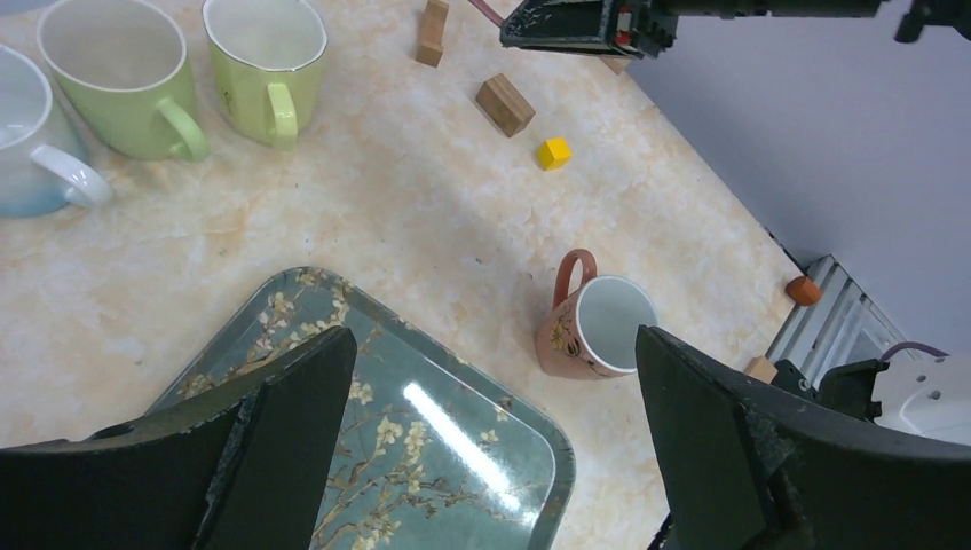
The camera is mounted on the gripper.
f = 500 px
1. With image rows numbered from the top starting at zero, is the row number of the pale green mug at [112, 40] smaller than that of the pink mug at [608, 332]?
yes
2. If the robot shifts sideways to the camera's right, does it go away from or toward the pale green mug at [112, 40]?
away from
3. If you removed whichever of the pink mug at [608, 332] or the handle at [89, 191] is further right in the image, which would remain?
the handle
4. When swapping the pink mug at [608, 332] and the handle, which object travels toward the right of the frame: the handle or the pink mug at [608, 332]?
the handle
